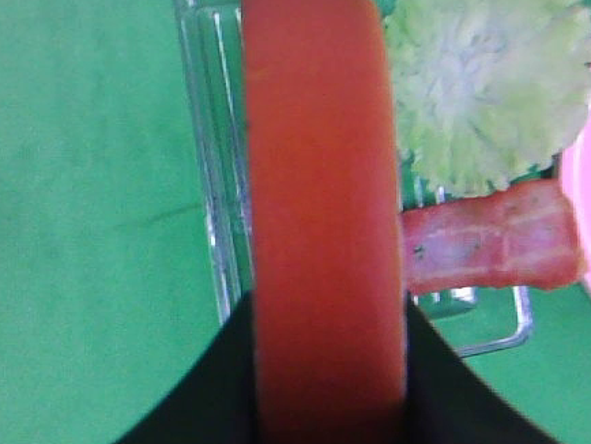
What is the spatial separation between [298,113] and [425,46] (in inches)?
10.15

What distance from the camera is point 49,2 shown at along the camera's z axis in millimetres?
319

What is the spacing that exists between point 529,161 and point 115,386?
0.217 m

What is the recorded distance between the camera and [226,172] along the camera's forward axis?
0.331 m

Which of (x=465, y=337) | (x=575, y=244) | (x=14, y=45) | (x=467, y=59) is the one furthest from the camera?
(x=465, y=337)

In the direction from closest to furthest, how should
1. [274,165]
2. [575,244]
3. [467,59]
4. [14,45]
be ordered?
[274,165] < [575,244] < [467,59] < [14,45]

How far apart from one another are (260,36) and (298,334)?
0.108 ft

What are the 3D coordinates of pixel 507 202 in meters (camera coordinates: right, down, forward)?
(0.092, -0.009, 0.290)

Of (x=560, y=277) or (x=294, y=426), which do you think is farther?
(x=560, y=277)

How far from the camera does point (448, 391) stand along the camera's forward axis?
85 mm

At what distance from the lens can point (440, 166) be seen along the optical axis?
0.315m

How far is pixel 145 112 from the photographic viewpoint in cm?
32.6

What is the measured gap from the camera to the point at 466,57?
0.961ft

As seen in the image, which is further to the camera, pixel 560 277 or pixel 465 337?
pixel 465 337

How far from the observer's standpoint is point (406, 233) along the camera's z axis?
336 mm

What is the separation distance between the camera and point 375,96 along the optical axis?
7.2 cm

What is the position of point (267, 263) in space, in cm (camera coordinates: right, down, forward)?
(-0.3, 0.4, 7.2)

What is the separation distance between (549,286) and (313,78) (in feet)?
0.764

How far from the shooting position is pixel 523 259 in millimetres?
287

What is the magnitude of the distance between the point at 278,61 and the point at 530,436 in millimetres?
49

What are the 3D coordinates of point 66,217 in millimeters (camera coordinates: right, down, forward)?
(-109, -3, 326)

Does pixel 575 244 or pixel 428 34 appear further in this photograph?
pixel 428 34
